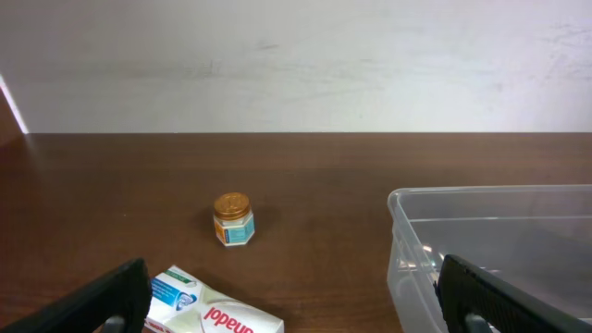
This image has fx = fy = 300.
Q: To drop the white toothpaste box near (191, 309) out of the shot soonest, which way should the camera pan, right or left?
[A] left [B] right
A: [B] right
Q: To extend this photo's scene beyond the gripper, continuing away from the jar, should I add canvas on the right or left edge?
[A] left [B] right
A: [B] right
